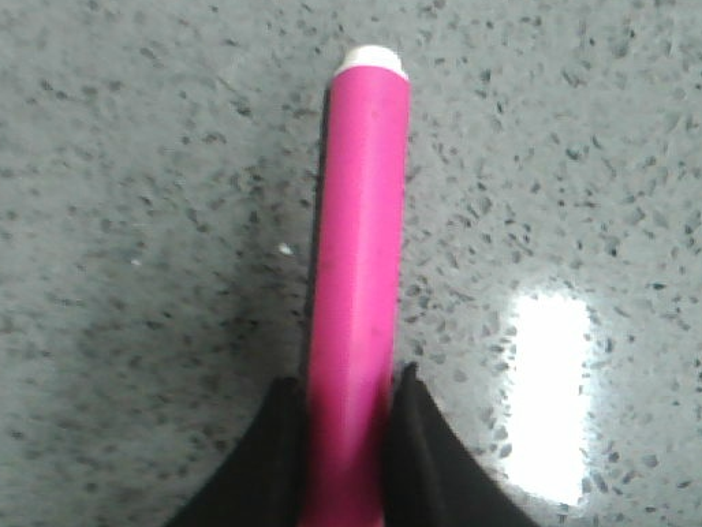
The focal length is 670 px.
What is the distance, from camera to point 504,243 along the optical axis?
13.5 cm

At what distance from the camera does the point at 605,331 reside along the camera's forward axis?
132mm

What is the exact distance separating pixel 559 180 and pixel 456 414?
0.167 ft

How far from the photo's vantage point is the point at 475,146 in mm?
138

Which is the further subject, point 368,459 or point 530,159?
point 530,159

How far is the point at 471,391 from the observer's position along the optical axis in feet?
0.433

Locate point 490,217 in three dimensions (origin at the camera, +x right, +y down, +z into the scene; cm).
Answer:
(2.8, -0.9, 13.6)

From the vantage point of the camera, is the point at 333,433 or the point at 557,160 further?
the point at 557,160

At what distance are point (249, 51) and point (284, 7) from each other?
0.012 m

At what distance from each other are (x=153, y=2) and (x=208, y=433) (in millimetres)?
92

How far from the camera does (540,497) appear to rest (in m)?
0.129

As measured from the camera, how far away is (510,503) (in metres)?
0.080

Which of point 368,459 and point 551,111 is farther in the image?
point 551,111

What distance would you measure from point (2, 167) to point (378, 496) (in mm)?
102

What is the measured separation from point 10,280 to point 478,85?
10.5cm

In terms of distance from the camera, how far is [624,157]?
13.6 centimetres

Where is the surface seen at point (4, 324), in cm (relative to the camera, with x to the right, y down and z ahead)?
(-7.0, 1.2, 13.8)

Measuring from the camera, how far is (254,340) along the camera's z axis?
0.444ft

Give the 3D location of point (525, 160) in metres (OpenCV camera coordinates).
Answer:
(0.036, -0.021, 0.137)

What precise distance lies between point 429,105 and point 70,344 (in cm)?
8.8

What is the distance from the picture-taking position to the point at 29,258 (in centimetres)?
14.0
